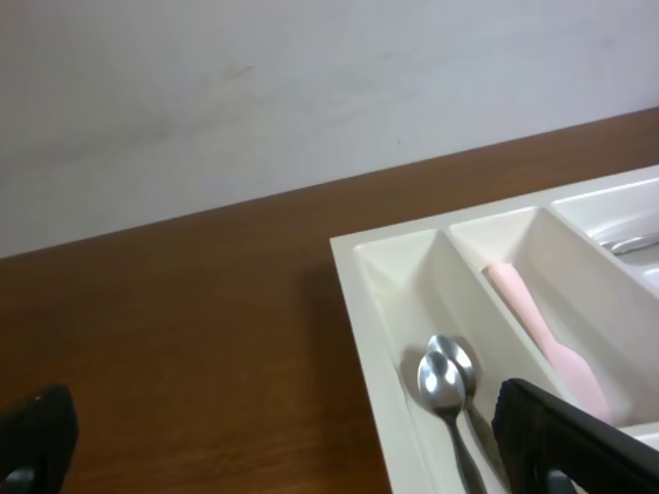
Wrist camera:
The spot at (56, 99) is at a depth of 20.6 inches.
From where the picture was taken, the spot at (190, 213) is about 24.3 inches away.
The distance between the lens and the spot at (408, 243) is 14.8 inches.
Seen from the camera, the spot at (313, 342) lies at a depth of 13.9 inches.
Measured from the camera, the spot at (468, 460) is 10.0 inches away.
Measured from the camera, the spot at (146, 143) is 22.1 inches away.
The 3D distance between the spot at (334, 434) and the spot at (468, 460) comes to 3.1 inches.
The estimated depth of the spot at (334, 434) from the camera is 11.1 inches.
